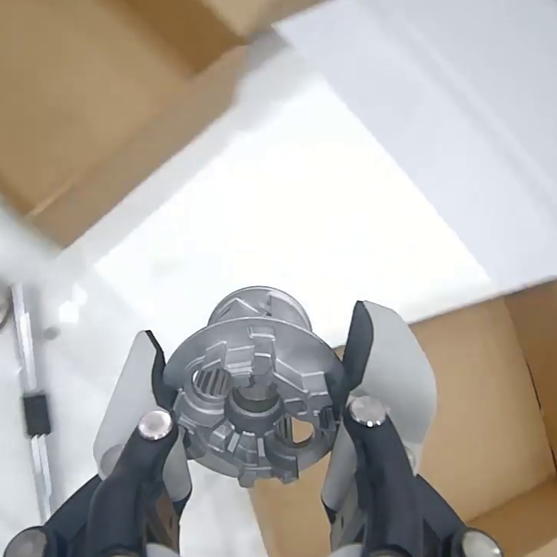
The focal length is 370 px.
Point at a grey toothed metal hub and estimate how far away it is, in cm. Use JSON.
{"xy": [256, 372], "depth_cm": 10.4}
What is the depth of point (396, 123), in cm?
104.5
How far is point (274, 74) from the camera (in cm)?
35.7
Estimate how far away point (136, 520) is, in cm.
6.6
